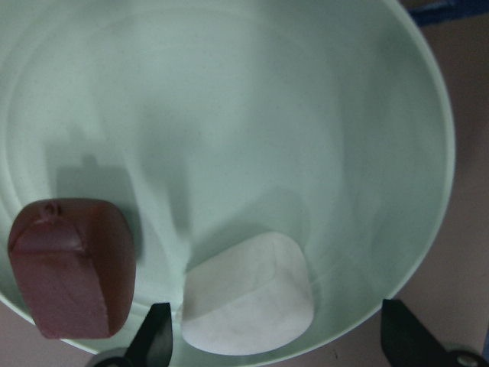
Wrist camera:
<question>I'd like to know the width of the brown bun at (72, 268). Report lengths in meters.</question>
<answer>0.046 m</answer>
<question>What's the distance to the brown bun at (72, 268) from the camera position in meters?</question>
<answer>0.126 m</answer>
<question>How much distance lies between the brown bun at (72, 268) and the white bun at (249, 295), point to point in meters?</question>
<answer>0.066 m</answer>
